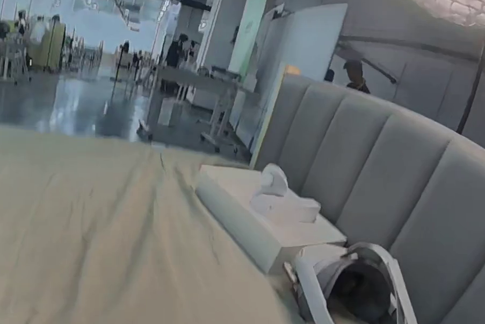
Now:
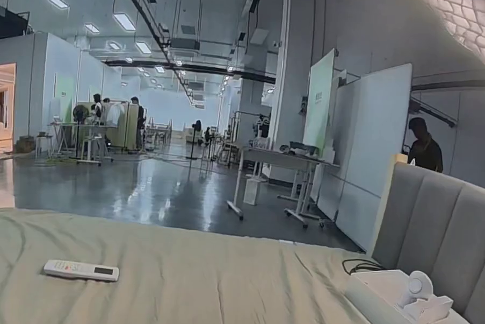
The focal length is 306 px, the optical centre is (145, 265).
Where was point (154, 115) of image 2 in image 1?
[85, 36]
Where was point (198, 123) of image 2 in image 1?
[126, 44]
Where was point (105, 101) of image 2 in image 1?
[32, 18]
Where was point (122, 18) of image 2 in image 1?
out of view
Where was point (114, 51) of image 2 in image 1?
out of view
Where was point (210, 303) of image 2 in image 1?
[33, 188]
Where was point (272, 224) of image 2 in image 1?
[183, 144]
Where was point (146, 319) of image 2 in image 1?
out of view
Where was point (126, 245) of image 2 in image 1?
out of view
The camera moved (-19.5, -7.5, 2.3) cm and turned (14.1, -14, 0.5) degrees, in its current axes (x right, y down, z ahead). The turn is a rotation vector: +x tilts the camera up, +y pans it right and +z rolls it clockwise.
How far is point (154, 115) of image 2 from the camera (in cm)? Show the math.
Match in image 1: (85, 36)
Lens distortion: too large to triangulate
Depth ≈ 641.5 cm
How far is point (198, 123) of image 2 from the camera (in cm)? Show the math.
Match in image 1: (126, 44)
Lens distortion: too large to triangulate
Depth ≈ 609.9 cm
